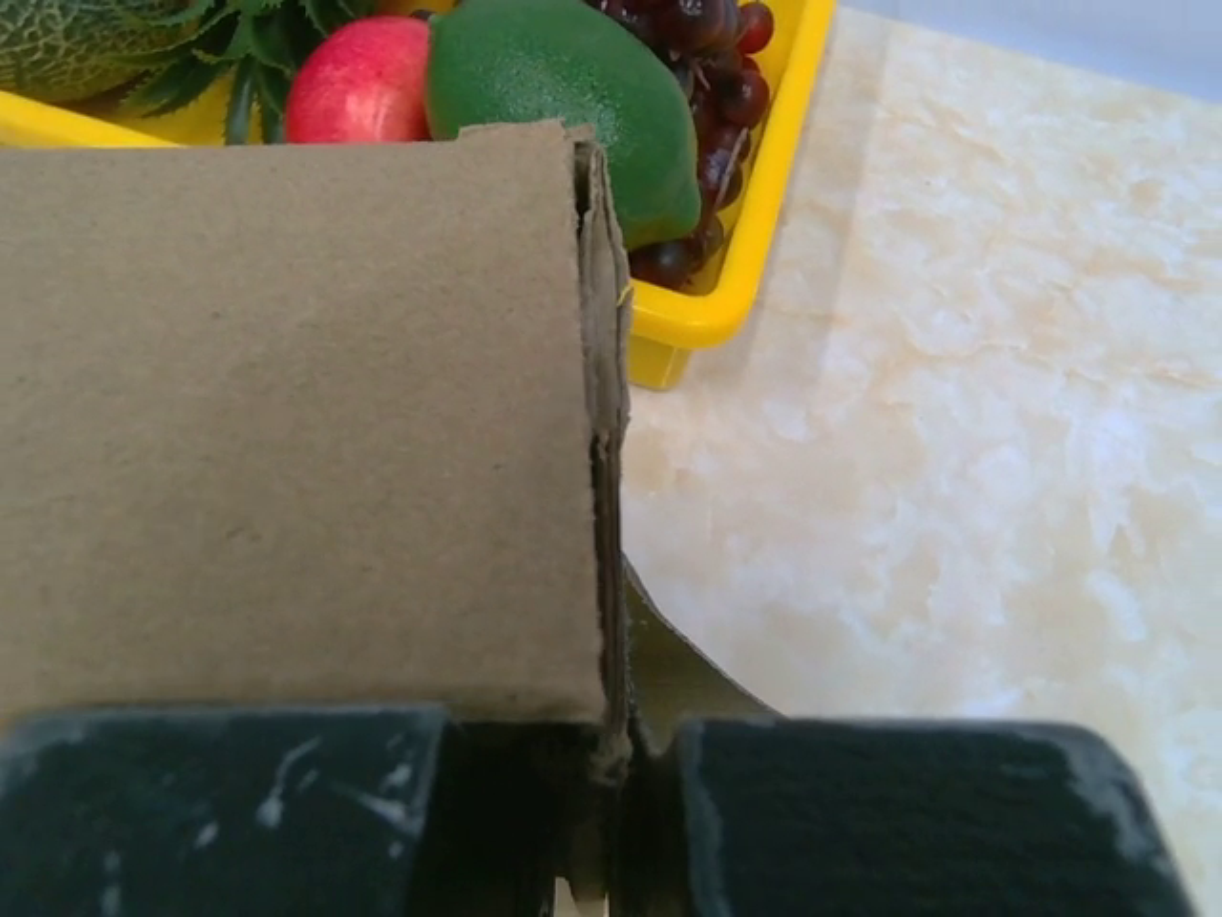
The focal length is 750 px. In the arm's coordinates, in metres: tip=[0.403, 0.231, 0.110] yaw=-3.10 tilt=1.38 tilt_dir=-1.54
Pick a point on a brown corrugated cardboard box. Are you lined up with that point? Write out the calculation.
Brown corrugated cardboard box: pixel (316, 396)
Spot straight below the gripper: (573, 676)
Offset right in the image: about -0.030 m
Offset up in the image: about -0.017 m, after correcting for the viewing angle (in raw pixels, the point is above the landing spot)
Image right, in the arm's axes = (cos(yaw), sin(yaw)) = (cos(-3.10), sin(-3.10)) = (-0.999, -0.042)
Image up, in the arm's axes = (-sin(yaw), cos(yaw)) = (0.042, -0.999)
Move = offset right * image right + offset up * image up = -0.030 * (-0.999, -0.042) + (-0.017) * (0.042, -0.999) = (0.029, 0.018) m
New position = tip + move = (0.403, 0.231) + (0.029, 0.018) = (0.432, 0.249) m
Distance to move = sqrt(0.029^2 + 0.018^2) = 0.034 m
Lined up (within 0.02 m)? 0.034 >= 0.02, so no
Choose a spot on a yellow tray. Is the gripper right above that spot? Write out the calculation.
Yellow tray: pixel (673, 323)
Spot straight below the gripper: (573, 676)
Offset right in the image: about 0.024 m
Offset up in the image: about 0.086 m
Image right, in the arm's axes = (cos(yaw), sin(yaw)) = (cos(-3.10), sin(-3.10)) = (-0.999, -0.042)
Image up, in the arm's axes = (-sin(yaw), cos(yaw)) = (0.042, -0.999)
Move = offset right * image right + offset up * image up = 0.024 * (-0.999, -0.042) + 0.086 * (0.042, -0.999) = (-0.020, -0.087) m
New position = tip + move = (0.403, 0.231) + (-0.020, -0.087) = (0.383, 0.144) m
Distance to move = sqrt((-0.020)^2 + (-0.087)^2) = 0.089 m
Lined up (within 0.02 m)? 0.089 >= 0.02, so no
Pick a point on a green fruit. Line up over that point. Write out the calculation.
Green fruit: pixel (510, 62)
Spot straight below the gripper: (573, 676)
Offset right in the image: about -0.024 m
Offset up in the image: about 0.127 m
Image right, in the arm's axes = (cos(yaw), sin(yaw)) = (cos(-3.10), sin(-3.10)) = (-0.999, -0.042)
Image up, in the arm's axes = (-sin(yaw), cos(yaw)) = (0.042, -0.999)
Move = offset right * image right + offset up * image up = -0.024 * (-0.999, -0.042) + 0.127 * (0.042, -0.999) = (0.029, -0.126) m
New position = tip + move = (0.403, 0.231) + (0.029, -0.126) = (0.432, 0.105) m
Distance to move = sqrt(0.029^2 + (-0.126)^2) = 0.129 m
Lined up before moving (within 0.02 m)? 0.129 >= 0.02, so no
